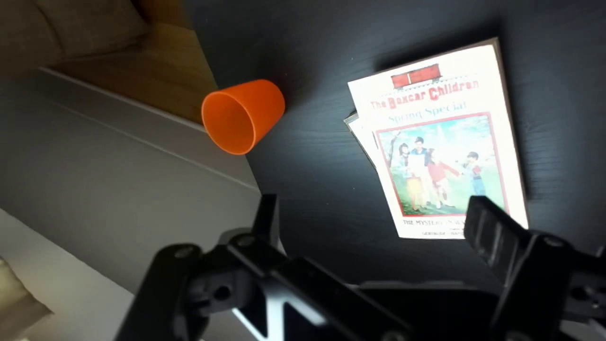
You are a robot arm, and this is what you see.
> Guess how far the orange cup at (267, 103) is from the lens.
Depth: 410 millimetres.
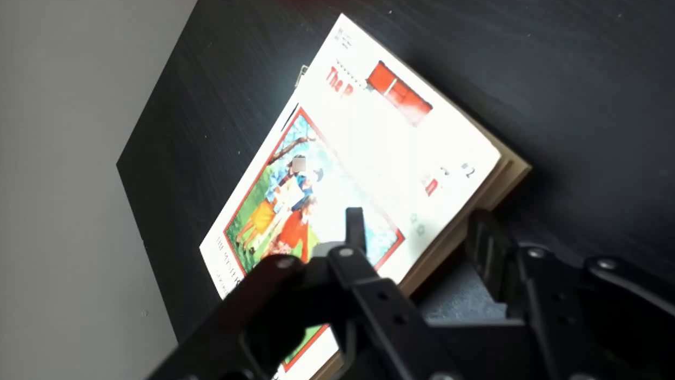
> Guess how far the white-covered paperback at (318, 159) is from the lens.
Depth: 228 millimetres.
